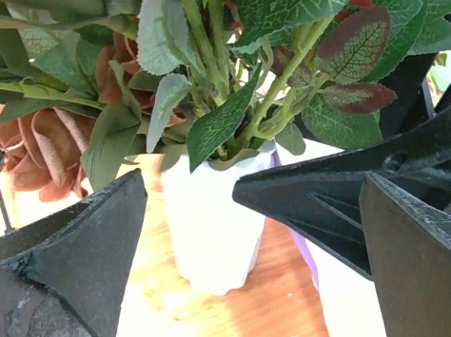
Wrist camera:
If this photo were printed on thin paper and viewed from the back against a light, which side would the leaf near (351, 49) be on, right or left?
Left.
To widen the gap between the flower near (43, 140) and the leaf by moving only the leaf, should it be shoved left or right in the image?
Right.
